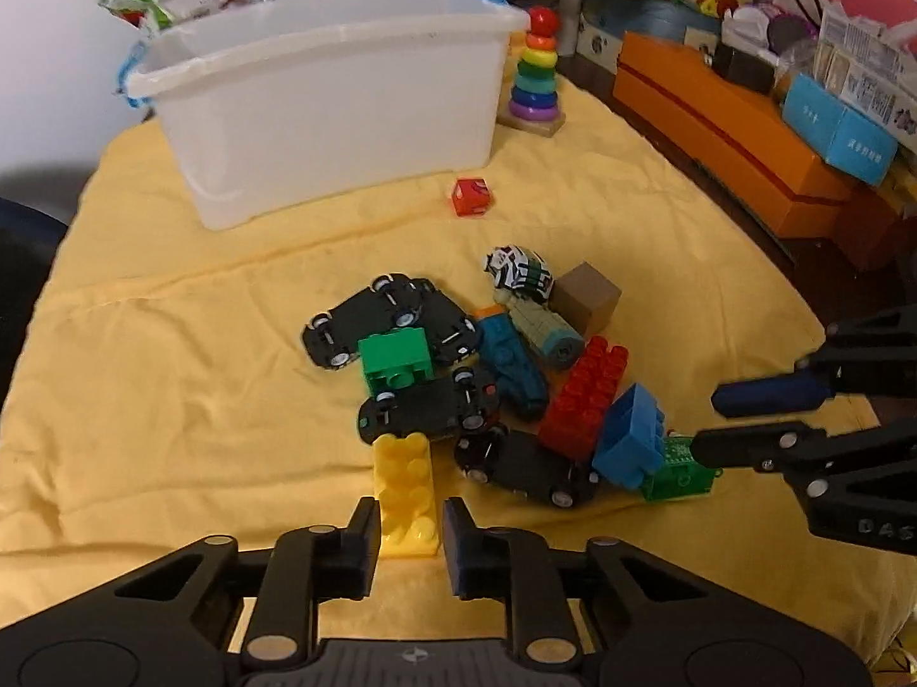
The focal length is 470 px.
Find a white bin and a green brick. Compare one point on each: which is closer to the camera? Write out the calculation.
White bin: pixel (323, 105), depth ≈ 26.4 cm
Green brick: pixel (397, 358), depth ≈ 21.5 cm
Compare the depths: 21.5 < 26.4
Closer: green brick
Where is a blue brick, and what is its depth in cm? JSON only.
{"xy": [633, 437], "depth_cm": 17.6}
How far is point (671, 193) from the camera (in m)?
0.333
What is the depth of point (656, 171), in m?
0.348
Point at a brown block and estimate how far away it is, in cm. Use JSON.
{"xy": [586, 301], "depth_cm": 23.7}
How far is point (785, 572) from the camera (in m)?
0.173
